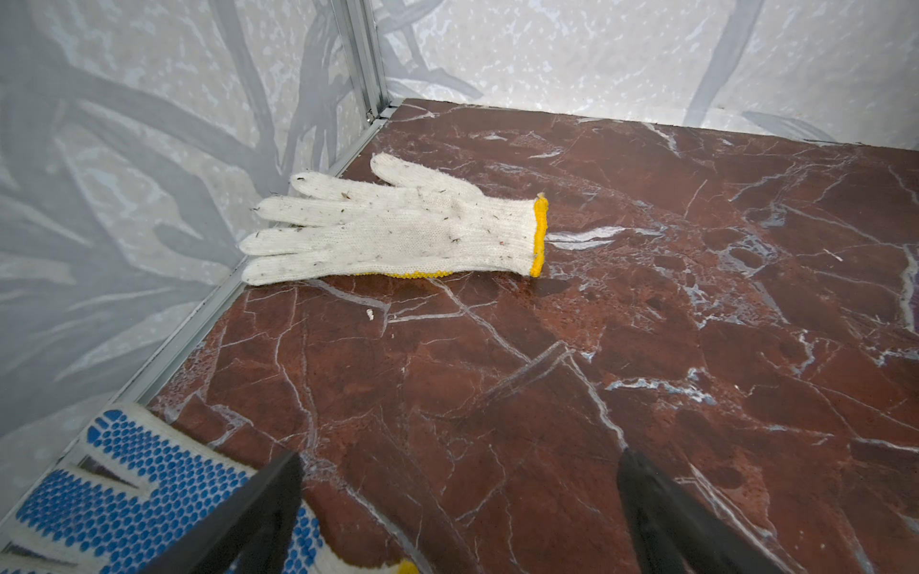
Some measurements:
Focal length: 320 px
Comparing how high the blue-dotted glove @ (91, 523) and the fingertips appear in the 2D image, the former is lower.
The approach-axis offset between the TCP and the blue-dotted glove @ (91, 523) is 2cm.
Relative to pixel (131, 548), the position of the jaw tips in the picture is higher.
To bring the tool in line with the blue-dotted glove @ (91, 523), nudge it left.
